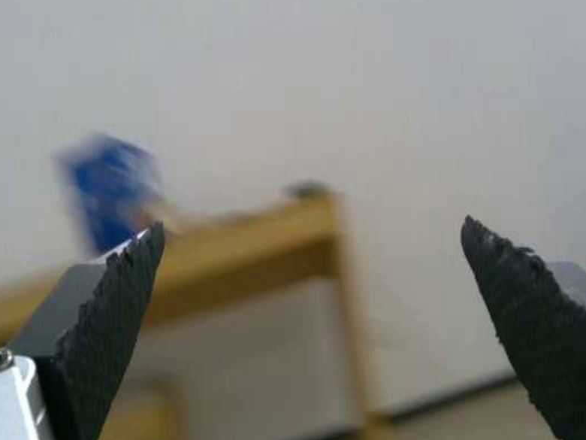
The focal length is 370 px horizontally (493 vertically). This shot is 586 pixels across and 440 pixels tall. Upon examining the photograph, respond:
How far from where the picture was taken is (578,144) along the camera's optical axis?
1615 millimetres

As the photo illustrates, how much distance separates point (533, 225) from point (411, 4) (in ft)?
2.958

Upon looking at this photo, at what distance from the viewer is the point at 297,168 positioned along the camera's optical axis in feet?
5.272

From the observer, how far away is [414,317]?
1570 millimetres

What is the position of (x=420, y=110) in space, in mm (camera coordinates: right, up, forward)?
(558, 360, 1625)

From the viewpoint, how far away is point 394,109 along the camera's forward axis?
162.4 centimetres

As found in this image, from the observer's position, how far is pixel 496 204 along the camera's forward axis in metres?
1.601

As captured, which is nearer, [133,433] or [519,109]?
[133,433]

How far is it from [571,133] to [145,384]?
2037 mm

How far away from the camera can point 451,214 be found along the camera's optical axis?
1600 millimetres

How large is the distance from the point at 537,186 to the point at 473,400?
2.452 feet

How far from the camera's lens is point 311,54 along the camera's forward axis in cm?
161.9

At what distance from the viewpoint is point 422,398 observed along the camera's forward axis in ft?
5.060

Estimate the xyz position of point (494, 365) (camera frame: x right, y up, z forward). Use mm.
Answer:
(861, -468, 1551)

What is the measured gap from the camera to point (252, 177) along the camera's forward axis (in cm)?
160.0

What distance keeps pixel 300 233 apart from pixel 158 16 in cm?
95.2

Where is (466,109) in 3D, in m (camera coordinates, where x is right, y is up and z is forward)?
(0.759, 0.363, 1.625)

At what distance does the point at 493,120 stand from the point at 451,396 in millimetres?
917

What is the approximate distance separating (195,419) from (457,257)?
1250 mm

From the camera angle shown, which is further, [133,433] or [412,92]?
[412,92]

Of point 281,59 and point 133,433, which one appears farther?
point 281,59
